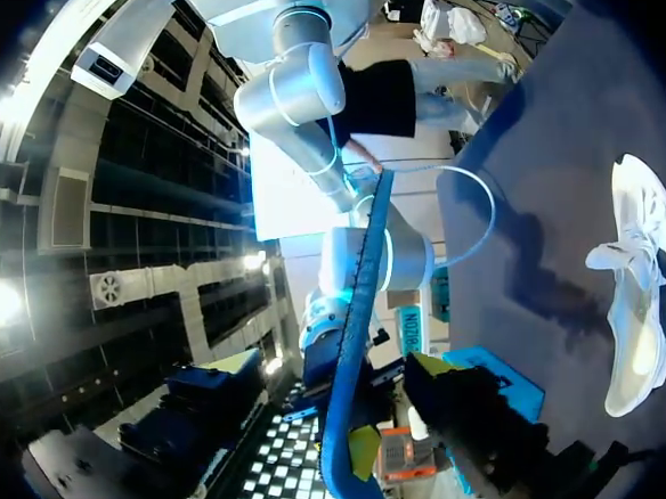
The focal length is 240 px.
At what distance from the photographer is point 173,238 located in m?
4.10

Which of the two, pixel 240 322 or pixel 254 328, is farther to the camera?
pixel 254 328

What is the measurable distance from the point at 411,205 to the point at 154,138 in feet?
15.81

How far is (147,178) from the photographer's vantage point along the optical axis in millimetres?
3412

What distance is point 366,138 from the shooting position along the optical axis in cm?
210.8

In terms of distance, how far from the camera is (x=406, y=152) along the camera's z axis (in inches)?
82.32

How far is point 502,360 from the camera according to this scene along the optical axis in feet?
1.60

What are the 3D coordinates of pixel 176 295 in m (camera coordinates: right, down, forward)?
(-3.115, 0.876, 3.997)

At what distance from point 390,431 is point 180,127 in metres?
6.84

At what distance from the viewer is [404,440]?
2.27 m

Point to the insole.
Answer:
(359, 326)

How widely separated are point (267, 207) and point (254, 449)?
677.9 cm

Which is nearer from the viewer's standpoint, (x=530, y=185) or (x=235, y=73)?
(x=530, y=185)

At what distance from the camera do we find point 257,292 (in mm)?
6678

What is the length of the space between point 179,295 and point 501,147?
16.969ft

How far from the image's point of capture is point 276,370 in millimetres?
6949

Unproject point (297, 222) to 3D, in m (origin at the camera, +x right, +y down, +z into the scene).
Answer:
(-0.244, -0.183, 1.629)

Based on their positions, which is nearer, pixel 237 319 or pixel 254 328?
pixel 237 319
